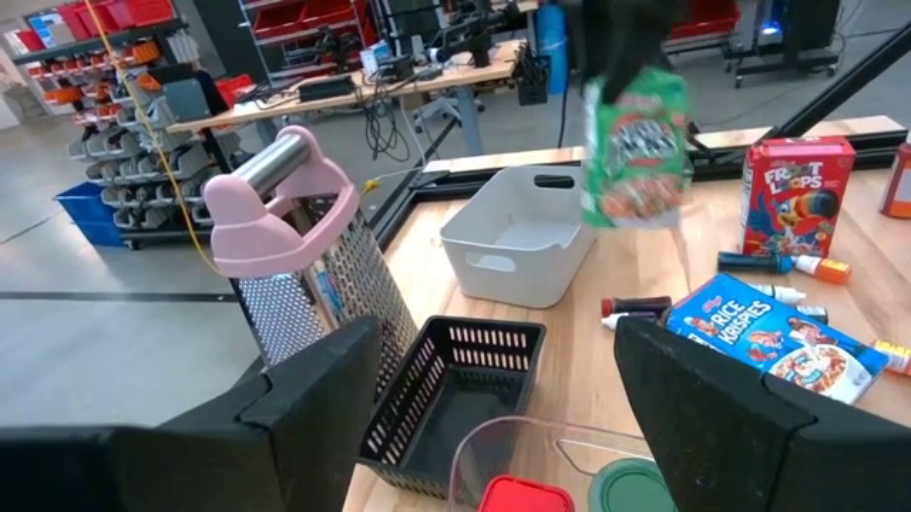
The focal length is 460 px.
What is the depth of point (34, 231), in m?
3.79
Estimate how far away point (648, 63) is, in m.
0.35
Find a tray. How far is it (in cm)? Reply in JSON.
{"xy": [463, 379], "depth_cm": 43.2}
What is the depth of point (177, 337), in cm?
212.6
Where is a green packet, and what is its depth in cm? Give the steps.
Pixel: (636, 162)
Opposite edges: (636, 77), (636, 226)
Span in pixels = 226 - 77 = 149 px
Real span: about 12.3 cm
Distance from the camera = focal length * real span / span in pixels = 460 * 12.3 / 149 = 38.0 cm
